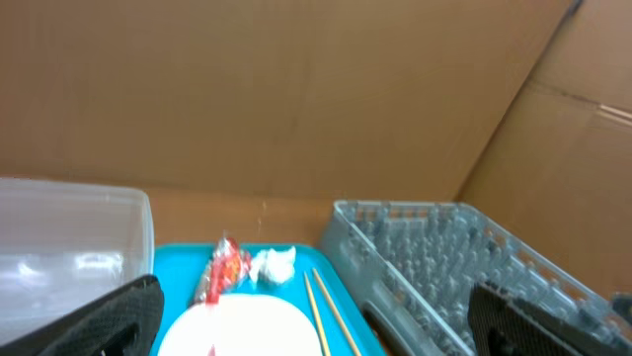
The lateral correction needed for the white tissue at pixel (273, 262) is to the left.
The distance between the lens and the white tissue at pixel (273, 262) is 0.483 meters.
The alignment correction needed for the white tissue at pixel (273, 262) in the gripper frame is 0.067 meters to the left and 0.253 meters down.
